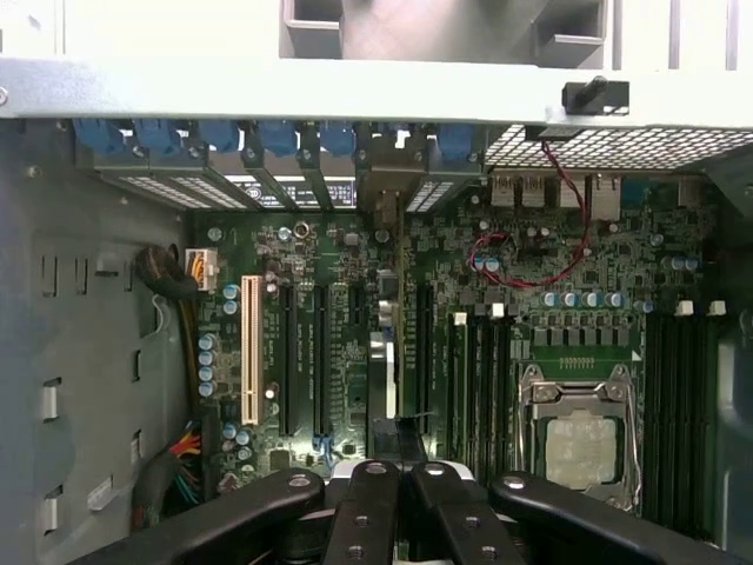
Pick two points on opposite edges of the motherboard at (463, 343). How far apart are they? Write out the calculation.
True size ~ 28.4 cm
Endpoints: (199, 343), (666, 343)
Apparent size = 666 - 199 = 467 px
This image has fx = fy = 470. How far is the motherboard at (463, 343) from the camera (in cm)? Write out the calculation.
Distance from the camera = focal length * true size / apparent size = 470 * 28.4 / 467 = 28.6 cm
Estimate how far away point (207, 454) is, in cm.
25.8
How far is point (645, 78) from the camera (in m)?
0.133
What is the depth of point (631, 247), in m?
0.285
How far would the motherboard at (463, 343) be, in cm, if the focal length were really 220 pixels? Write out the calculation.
Distance from the camera = focal length * true size / apparent size = 220 * 28.4 / 467 = 13.4 cm
